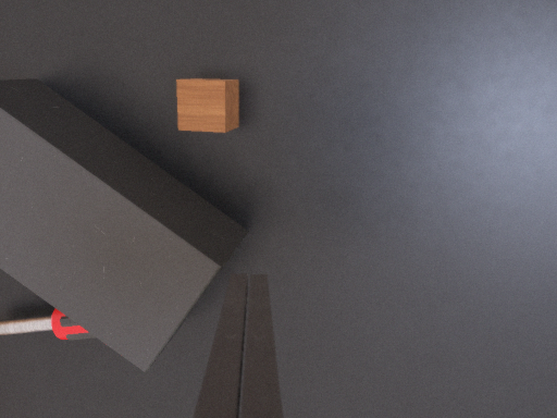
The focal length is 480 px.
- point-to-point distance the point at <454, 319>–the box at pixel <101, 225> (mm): 190
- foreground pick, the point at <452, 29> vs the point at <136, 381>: point at <452, 29>
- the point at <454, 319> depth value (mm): 262
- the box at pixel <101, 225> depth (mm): 228
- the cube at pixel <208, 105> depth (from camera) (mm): 231
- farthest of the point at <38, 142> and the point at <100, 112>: point at <100, 112>
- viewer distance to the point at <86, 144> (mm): 242
